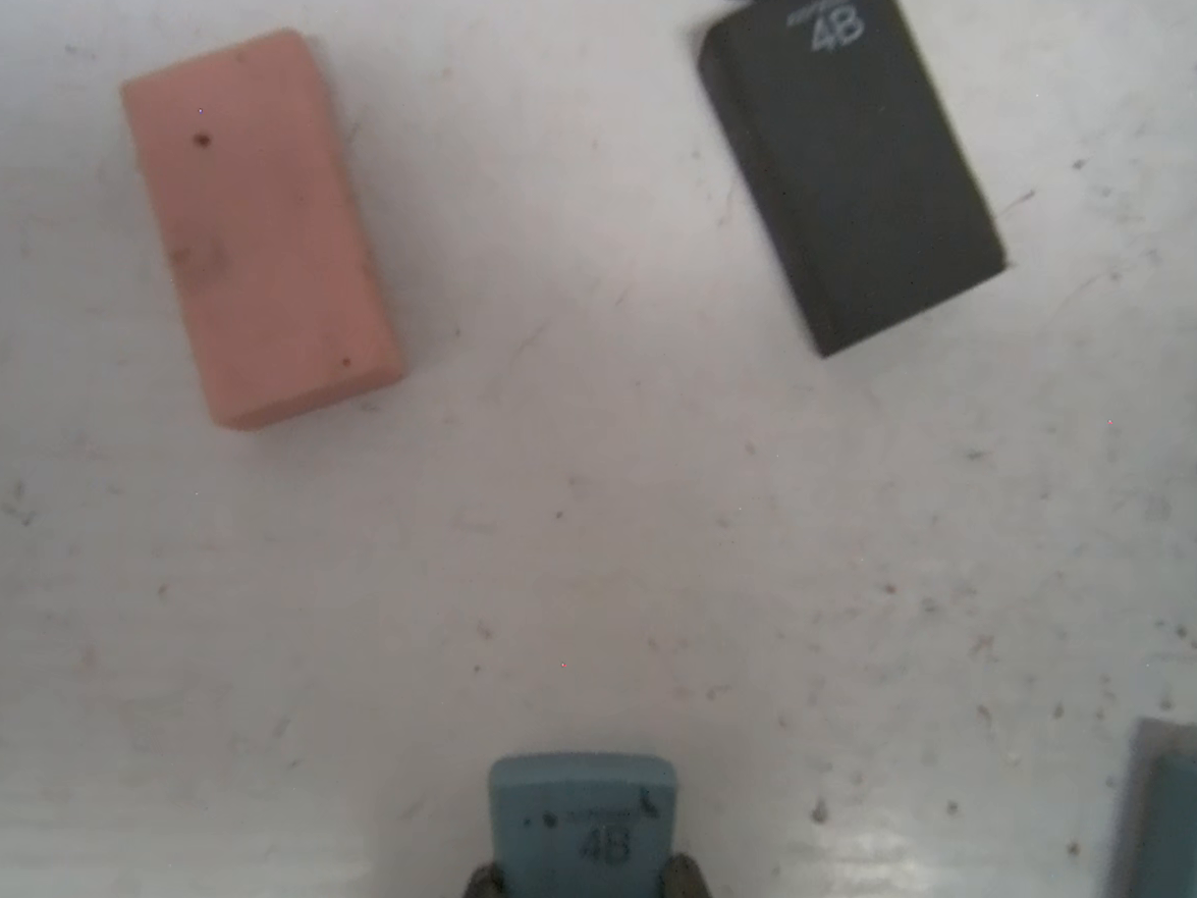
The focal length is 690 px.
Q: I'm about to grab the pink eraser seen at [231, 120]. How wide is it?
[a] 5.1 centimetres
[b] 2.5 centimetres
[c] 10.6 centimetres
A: b
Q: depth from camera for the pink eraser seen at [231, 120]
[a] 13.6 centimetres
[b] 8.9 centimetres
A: b
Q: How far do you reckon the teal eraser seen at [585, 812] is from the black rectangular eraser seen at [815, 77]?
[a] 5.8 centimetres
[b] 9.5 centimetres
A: b
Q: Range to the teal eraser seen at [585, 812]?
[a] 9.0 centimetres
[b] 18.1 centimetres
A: a
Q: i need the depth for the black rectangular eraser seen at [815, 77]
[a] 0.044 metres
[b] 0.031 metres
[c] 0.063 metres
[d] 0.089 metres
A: d
